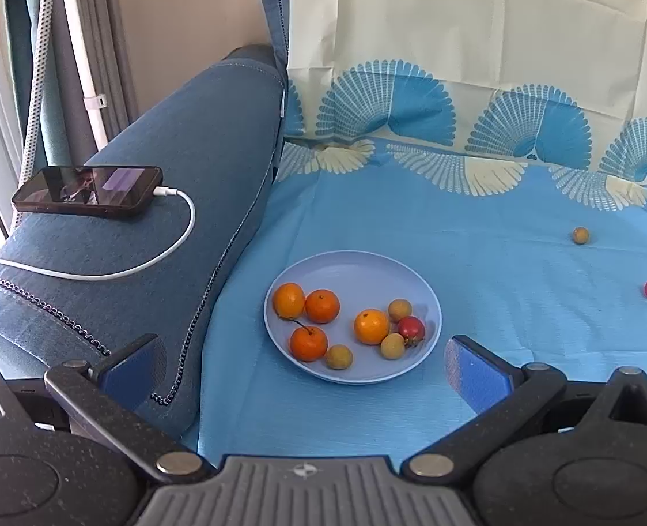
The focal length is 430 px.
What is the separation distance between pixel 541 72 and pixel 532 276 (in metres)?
0.411

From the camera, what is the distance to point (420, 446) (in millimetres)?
375

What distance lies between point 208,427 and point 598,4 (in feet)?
3.017

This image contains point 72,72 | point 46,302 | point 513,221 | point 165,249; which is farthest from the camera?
point 72,72

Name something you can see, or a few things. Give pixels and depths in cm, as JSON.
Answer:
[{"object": "cloth-covered backrest", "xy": [494, 40], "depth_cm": 66.2}, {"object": "pale blue plate", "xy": [413, 277], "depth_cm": 51.7}, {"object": "small yellow-brown fruit", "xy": [580, 235], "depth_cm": 59.6}, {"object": "phone", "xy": [87, 190], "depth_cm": 37.7}]

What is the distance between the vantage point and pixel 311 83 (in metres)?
0.731

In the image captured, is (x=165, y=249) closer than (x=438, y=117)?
Yes

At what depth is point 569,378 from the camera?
0.424 metres

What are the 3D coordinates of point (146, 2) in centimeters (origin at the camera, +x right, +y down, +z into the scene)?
(-44.1, -64.7, 86.1)

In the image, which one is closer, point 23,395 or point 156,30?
point 23,395

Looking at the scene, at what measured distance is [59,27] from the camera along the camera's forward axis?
649 mm

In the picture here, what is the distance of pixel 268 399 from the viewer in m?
0.406

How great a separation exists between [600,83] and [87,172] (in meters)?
0.878

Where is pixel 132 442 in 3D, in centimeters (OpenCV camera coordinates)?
(-3.4, 3.2, 6.6)

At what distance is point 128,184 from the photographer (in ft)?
1.274

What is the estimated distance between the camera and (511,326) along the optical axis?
48.8 centimetres

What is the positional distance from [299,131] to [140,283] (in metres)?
0.514

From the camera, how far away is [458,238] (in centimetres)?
61.6
